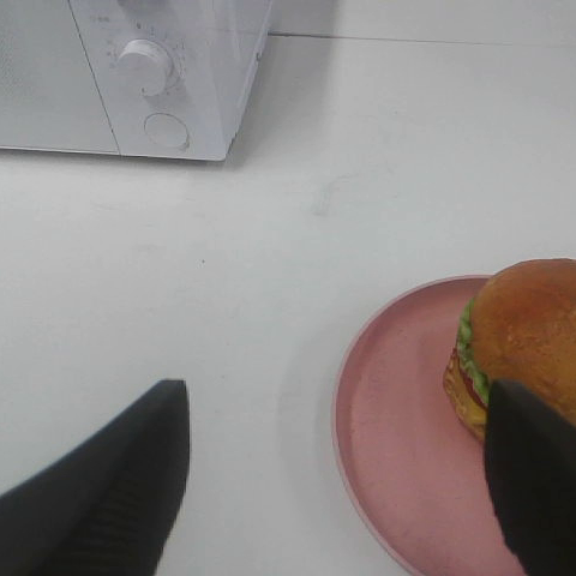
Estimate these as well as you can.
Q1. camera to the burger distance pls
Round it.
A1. That's 29cm.

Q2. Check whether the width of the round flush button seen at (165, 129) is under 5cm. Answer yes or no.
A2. Yes.

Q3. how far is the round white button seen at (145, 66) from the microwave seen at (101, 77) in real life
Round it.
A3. About 5cm, straight-line.

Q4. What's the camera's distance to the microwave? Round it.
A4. 46cm from the camera.

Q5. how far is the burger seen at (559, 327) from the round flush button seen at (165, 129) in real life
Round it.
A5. Best guess: 35cm.

